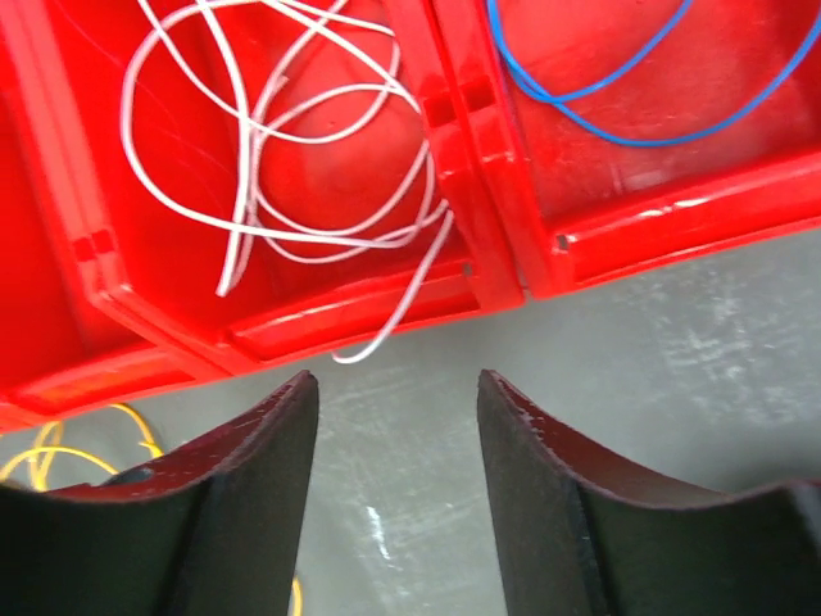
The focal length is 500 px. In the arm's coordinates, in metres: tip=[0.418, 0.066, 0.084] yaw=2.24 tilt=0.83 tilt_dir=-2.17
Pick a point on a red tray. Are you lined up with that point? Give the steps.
Red tray: pixel (594, 211)
Spot straight below the gripper: (449, 347)
Error right in the image ≈ 0.055 m
Error up in the image ≈ 0.052 m
Image right, in the arm's axes = (cos(yaw), sin(yaw)) = (cos(2.24), sin(2.24)) = (-0.620, 0.784)
Image up, in the arm's axes = (-sin(yaw), cos(yaw)) = (-0.784, -0.620)
Move = error right × image right + error up × image up = 0.055 × (-0.620, 0.784) + 0.052 × (-0.784, -0.620) = (-0.075, 0.011) m
New position = tip + move = (0.418, 0.066) + (-0.075, 0.011) = (0.343, 0.077) m
Distance to move = √((-0.075)² + 0.011²) = 0.076 m
Lined up (within 0.02 m)? 0.076 ≥ 0.02, so no
